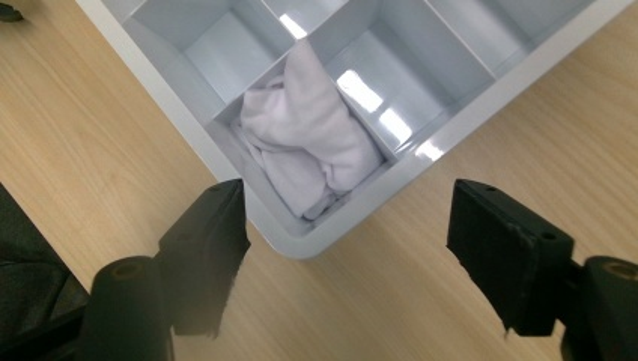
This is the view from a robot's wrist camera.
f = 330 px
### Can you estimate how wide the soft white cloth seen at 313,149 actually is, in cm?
About 5.5 centimetres.

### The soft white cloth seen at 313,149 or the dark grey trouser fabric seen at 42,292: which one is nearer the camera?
The soft white cloth.

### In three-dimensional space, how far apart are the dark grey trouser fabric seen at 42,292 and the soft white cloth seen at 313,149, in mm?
About 338 millimetres.

